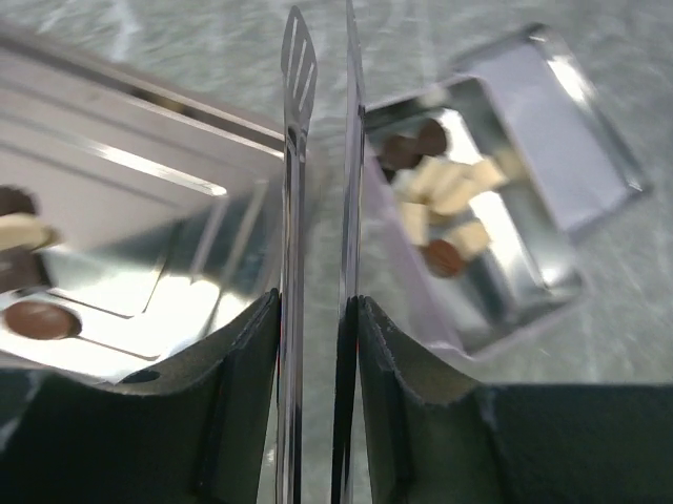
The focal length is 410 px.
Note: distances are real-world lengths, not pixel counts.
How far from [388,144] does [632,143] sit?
0.850 ft

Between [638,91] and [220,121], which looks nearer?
[220,121]

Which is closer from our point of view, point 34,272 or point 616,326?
point 34,272

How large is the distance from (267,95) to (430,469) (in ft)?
1.075

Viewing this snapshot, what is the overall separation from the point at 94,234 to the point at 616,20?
53.1 centimetres

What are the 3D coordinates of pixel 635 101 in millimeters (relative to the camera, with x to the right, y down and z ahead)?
(299, -153, 405)

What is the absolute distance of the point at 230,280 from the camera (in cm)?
29.8

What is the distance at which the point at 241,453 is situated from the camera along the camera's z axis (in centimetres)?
9.1

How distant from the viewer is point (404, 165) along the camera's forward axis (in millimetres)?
319

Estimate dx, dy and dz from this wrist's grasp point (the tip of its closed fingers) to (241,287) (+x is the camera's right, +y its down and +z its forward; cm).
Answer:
(-6.2, 0.6, 14.9)

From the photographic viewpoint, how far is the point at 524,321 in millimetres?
326

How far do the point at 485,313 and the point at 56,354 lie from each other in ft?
1.018

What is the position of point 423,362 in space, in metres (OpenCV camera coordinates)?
(0.019, 0.023, 0.087)

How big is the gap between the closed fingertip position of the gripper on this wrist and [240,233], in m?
0.172

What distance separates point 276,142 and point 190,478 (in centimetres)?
28.2

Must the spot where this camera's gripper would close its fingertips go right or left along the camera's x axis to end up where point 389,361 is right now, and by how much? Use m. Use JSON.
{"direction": "right", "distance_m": 0.017}

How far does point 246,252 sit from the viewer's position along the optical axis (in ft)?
0.996

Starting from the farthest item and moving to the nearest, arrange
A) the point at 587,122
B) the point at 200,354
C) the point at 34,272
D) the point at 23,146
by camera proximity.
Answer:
the point at 587,122
the point at 23,146
the point at 34,272
the point at 200,354

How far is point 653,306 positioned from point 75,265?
0.471 m

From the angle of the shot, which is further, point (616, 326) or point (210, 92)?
point (616, 326)

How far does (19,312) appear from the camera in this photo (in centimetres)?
25.1

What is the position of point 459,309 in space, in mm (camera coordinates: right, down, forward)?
(98, 43, 325)

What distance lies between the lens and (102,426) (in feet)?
0.144

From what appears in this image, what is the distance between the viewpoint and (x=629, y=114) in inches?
15.74

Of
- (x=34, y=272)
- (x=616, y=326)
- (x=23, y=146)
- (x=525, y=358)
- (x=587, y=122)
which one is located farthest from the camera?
(x=587, y=122)

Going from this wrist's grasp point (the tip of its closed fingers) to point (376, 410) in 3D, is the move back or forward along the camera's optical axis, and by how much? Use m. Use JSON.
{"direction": "back", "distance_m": 0.066}

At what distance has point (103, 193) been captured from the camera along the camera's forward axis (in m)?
0.293
